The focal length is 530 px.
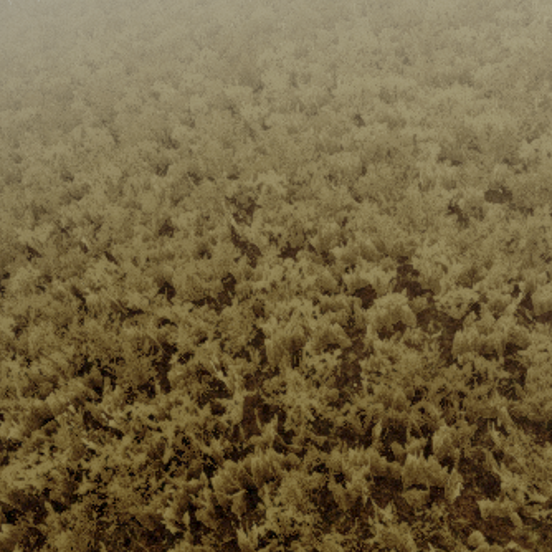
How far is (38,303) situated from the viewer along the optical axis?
6462 millimetres

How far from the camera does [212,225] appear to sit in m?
7.67

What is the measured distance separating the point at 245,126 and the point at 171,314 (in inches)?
184

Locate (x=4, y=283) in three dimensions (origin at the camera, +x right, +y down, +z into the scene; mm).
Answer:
(-4001, 108, 7338)

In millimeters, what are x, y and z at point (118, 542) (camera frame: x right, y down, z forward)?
(-1468, 2424, 4891)

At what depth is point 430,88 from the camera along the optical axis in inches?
366

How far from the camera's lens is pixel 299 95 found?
9.64m

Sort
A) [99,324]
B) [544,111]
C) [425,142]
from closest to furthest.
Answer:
[99,324], [425,142], [544,111]

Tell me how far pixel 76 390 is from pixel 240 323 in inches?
77.4

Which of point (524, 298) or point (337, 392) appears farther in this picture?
point (524, 298)

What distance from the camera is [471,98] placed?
331 inches

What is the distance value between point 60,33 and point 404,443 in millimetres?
16535

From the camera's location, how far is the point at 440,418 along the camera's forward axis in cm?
516

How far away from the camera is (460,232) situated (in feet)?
21.1

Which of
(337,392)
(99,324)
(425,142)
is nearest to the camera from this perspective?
(337,392)

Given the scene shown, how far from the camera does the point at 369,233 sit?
6586 millimetres

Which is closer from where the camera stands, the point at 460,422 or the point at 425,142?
the point at 460,422

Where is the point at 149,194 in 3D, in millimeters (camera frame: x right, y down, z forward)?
(-1913, -1234, 7663)

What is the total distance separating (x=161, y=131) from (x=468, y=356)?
6.65 m

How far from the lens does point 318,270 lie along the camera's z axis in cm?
638

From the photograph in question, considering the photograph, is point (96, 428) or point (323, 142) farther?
point (323, 142)

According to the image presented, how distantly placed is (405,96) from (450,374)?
5.77m

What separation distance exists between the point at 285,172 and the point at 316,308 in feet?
8.65
